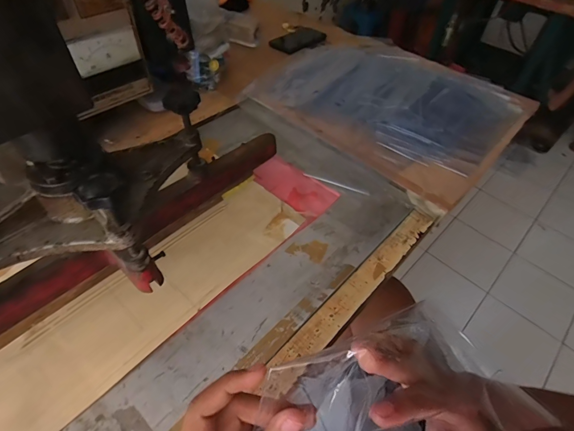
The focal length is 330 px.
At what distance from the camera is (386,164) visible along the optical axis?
57.1 cm

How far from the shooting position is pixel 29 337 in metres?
0.365

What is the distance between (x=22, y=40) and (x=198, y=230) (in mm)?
296

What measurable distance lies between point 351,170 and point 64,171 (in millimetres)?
414

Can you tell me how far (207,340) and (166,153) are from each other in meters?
0.208

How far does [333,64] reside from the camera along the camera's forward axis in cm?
78.3

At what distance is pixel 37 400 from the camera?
1.070 feet

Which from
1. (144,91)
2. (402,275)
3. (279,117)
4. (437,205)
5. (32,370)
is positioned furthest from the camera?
(402,275)

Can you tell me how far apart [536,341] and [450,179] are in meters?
1.277

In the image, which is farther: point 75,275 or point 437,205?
point 437,205

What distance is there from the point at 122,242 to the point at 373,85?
0.626m

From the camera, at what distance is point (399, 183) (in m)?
0.544

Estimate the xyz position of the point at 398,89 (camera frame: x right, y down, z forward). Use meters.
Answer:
(0.242, -0.273, 0.709)

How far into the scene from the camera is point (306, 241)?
460 millimetres

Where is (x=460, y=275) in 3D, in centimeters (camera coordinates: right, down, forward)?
(80.9, 27.7, 151.9)

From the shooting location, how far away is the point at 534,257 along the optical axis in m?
1.650

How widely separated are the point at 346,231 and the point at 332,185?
3.65 inches

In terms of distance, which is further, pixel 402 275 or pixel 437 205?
pixel 402 275

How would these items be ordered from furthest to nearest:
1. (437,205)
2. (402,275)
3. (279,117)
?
(402,275)
(279,117)
(437,205)

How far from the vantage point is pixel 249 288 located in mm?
410

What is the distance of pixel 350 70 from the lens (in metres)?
0.775

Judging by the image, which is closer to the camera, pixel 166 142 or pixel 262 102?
pixel 166 142

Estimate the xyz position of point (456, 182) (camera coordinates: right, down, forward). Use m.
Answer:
(0.281, -0.054, 0.541)
